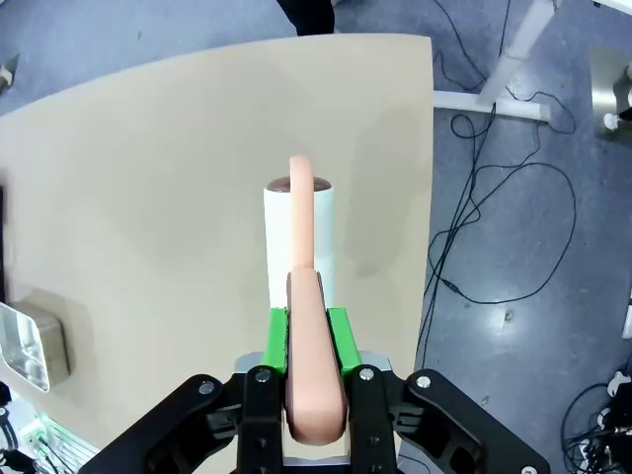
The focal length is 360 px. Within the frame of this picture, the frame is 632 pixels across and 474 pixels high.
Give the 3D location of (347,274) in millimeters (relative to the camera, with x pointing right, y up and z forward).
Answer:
(29, -29, 346)

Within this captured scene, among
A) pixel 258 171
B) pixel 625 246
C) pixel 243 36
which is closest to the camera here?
pixel 258 171

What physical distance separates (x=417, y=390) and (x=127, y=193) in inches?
16.52

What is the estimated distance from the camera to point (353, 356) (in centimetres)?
12.5

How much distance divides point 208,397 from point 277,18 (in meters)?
1.556

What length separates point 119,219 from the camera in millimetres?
411

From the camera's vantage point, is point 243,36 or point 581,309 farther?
point 243,36

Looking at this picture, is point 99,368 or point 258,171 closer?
point 258,171

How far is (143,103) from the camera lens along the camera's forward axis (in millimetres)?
392

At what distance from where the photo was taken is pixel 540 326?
3.661 feet

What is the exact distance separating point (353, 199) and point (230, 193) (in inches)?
5.13

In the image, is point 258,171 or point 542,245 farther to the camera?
point 542,245

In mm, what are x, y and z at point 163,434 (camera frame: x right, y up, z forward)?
(-44, -54, 85)

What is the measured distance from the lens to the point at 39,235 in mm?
461

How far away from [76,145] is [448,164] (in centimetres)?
110.2

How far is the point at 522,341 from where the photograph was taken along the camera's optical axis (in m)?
1.135

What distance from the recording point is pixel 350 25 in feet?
3.986

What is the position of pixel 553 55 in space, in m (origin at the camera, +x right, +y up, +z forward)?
(0.910, 0.726, 1.028)

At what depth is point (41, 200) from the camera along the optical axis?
456 millimetres

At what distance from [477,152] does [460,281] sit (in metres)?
0.458

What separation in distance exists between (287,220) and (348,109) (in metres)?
0.180

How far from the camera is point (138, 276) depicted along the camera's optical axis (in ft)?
1.341

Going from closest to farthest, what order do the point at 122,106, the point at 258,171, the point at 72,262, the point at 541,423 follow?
the point at 258,171 → the point at 122,106 → the point at 72,262 → the point at 541,423
